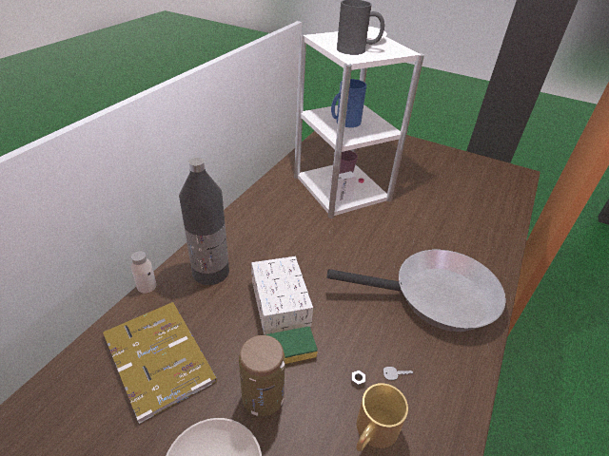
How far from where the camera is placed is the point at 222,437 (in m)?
0.732

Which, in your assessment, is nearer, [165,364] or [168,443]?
[168,443]

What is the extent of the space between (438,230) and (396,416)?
585 mm

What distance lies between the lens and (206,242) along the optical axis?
36.41 inches

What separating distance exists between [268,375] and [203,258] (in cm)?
35.2

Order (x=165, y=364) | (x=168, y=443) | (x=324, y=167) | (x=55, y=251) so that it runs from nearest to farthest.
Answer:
(x=168, y=443), (x=165, y=364), (x=55, y=251), (x=324, y=167)

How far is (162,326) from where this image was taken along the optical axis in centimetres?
89.9

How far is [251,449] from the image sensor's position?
0.709 m

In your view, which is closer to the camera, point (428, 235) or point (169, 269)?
point (169, 269)

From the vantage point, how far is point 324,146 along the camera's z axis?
5.042 feet

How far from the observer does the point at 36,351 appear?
101.3cm

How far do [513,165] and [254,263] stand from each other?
3.392 ft

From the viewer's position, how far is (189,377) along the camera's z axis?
2.669 ft

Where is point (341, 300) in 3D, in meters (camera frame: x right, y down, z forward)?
(0.085, 0.168, 0.994)

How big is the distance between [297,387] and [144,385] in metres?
0.286

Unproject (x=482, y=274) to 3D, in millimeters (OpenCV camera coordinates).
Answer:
(431, 112, 1039)

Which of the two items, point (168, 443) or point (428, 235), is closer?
point (168, 443)

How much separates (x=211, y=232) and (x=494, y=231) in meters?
0.795

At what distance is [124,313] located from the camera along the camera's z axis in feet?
3.071

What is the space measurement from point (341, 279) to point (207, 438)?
1.370 feet

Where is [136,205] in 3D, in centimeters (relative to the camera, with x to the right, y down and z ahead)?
(-44.8, -6.0, 114.6)

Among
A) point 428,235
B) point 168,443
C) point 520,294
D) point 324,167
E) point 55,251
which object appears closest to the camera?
point 168,443

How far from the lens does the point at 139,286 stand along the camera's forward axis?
3.184 ft
